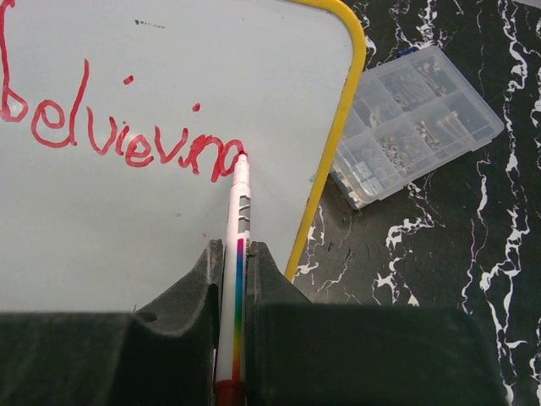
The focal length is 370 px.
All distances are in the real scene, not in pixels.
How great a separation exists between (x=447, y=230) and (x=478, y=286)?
2.54 inches

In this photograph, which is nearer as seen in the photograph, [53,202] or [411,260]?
[53,202]

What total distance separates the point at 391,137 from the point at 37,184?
0.329 metres

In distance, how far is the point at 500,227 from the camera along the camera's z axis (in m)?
0.419

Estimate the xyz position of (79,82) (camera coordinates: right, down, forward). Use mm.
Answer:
(-101, -63, 188)

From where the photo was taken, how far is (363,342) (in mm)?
32

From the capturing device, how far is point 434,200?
419mm

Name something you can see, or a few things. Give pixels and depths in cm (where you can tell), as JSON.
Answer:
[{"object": "marker", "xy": [240, 203], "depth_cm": 16.1}, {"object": "clear compartment box", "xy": [415, 117]}]

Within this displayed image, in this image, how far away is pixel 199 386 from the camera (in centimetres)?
6.1

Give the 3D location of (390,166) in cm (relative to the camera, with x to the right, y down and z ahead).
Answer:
(12.3, -3.8, 38.0)

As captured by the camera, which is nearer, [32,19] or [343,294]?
[32,19]

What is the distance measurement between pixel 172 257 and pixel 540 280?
0.396 meters

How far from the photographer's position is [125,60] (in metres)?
0.181

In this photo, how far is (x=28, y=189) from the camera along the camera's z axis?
222mm

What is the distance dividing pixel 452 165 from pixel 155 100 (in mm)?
374

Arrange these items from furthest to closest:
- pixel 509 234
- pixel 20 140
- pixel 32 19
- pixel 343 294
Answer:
pixel 509 234, pixel 343 294, pixel 20 140, pixel 32 19

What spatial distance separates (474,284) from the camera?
38.8 cm

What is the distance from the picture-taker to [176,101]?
189 millimetres
